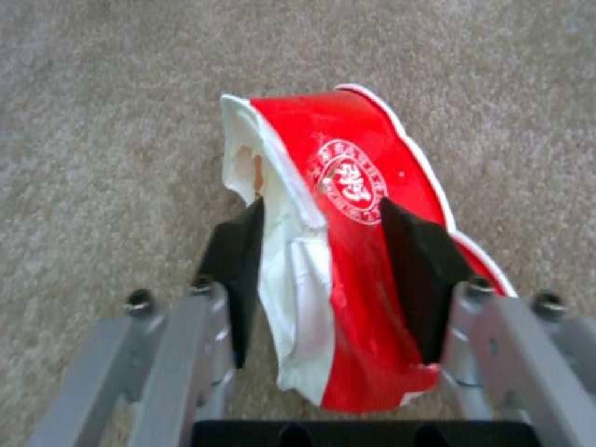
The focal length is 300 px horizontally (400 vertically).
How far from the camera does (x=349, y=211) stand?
0.12 m

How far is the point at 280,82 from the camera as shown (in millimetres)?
222

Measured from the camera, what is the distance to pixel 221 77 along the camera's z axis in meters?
0.24

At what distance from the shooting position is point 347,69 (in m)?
0.22

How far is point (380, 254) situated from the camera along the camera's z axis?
116 millimetres

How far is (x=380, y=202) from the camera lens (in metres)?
0.12

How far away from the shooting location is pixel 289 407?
14.1cm
